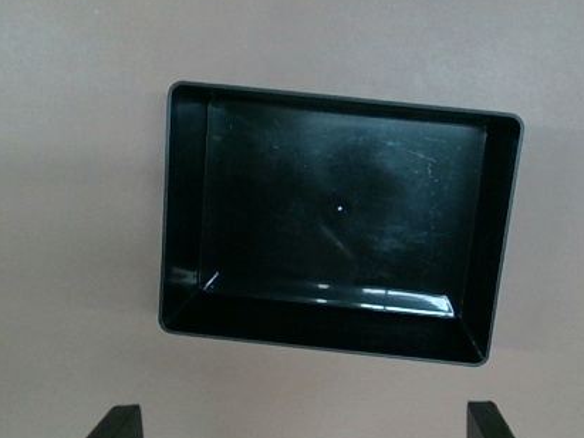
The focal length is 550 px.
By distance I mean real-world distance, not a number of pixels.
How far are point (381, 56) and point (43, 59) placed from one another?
36.9 centimetres

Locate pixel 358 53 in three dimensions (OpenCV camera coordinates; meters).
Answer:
(0.071, -0.175, 0.574)

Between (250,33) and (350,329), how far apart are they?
0.33 meters

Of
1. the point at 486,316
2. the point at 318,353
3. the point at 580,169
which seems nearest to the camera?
the point at 486,316

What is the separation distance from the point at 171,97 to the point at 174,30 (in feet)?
0.42

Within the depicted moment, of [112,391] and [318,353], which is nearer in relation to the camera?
[318,353]

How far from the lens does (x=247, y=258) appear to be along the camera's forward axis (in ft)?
2.08

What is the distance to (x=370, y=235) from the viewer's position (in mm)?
607

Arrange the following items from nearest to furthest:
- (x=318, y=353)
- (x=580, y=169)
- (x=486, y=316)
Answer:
(x=486, y=316) → (x=580, y=169) → (x=318, y=353)

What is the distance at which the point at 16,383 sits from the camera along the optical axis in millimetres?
699

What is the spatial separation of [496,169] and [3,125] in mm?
540

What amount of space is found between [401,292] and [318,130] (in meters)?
0.20

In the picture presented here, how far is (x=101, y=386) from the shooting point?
0.68 m

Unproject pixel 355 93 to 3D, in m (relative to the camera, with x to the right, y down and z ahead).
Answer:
(0.069, -0.134, 0.583)

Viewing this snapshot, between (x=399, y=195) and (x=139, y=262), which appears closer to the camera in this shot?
(x=399, y=195)

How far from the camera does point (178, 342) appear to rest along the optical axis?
26.03 inches

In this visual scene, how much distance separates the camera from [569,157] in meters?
0.56

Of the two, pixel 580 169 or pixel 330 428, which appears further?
pixel 330 428

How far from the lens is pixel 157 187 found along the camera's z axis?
0.63 meters

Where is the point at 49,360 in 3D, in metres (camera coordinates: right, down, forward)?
(-0.290, 0.170, 0.687)

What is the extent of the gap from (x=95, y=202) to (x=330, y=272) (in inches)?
10.93

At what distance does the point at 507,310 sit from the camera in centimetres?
60.1

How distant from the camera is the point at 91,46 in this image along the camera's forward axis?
2.011ft
